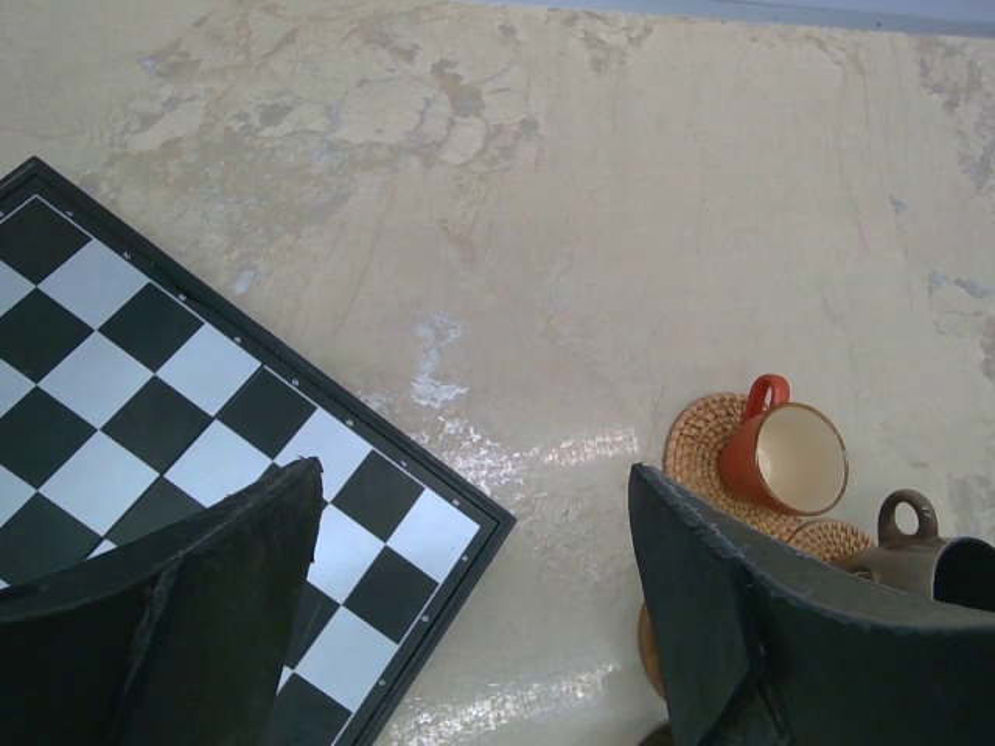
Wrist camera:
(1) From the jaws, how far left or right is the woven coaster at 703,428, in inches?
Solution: right by 5.4 in
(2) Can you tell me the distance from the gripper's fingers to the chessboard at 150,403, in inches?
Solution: around 8.8 in
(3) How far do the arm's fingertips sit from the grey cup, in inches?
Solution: around 13.2 in
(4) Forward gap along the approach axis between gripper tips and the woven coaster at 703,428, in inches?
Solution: around 6.2 in
